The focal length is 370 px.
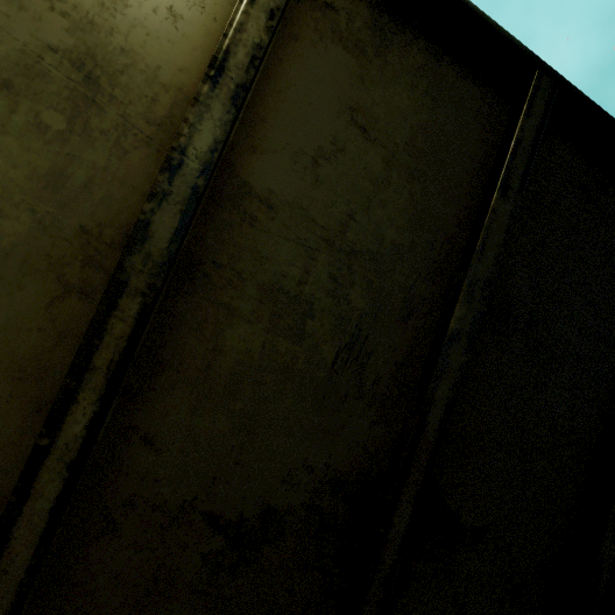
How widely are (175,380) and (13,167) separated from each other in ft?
2.57

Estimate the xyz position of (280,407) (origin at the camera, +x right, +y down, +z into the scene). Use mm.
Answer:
(-97, 361, 1322)

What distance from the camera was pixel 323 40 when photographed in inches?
56.9

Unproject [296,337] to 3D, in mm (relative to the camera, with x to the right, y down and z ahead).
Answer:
(-39, 112, 1353)

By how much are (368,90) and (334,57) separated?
0.55ft

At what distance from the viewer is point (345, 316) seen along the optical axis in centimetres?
141

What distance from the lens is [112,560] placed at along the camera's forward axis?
1.14 m

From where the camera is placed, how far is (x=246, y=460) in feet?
4.19

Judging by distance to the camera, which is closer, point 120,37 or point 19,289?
point 19,289

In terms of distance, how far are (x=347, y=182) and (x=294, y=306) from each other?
0.52m

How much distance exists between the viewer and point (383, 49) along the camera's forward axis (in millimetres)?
1517

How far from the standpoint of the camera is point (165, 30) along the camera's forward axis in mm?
1288

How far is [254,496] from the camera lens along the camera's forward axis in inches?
50.3

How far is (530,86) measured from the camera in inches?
63.9

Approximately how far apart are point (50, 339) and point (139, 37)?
100cm

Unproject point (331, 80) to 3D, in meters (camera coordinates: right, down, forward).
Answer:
(0.09, -0.84, 1.45)

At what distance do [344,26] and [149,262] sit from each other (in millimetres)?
1159

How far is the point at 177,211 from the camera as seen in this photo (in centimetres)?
119

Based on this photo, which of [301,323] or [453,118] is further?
[453,118]

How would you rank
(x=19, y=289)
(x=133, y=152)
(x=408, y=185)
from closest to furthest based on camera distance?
(x=19, y=289), (x=133, y=152), (x=408, y=185)

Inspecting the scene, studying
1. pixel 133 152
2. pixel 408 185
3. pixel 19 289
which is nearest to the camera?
pixel 19 289

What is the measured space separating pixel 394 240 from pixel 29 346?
1282 millimetres
